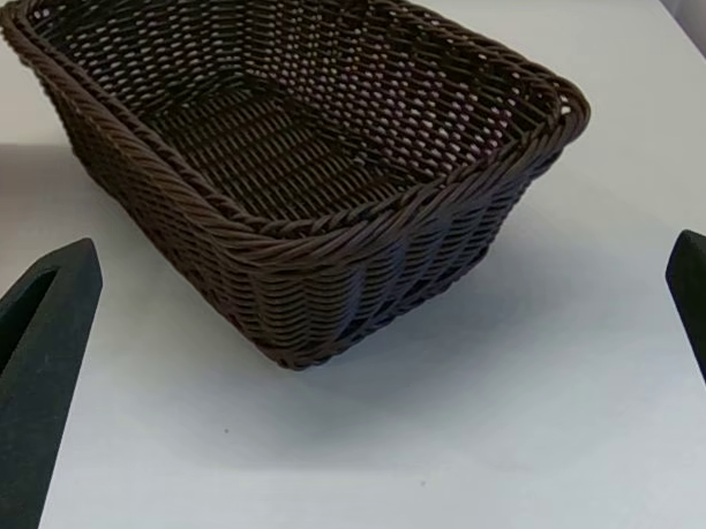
Query: camera to the dark brown basket seen at <291, 136> distance pls
A rough figure will do.
Result: 18 inches
Query: camera to the point at <550, 500> distance pls
A rough figure will do.
Result: 11 inches
Query: camera to the point at <309, 513> distance pls
A rough figure will do.
Result: 11 inches
Query: camera to the point at <441, 196> distance pls
A rough figure will do.
Result: 11 inches
Query: camera to the point at <232, 461> distance pls
A rough figure will do.
Result: 11 inches
Query: camera to the point at <156, 168> distance pls
A rough figure will do.
Result: 12 inches
Query: In this picture, how far from the camera is the point at <189, 35>? A rough figure will do.
Result: 19 inches
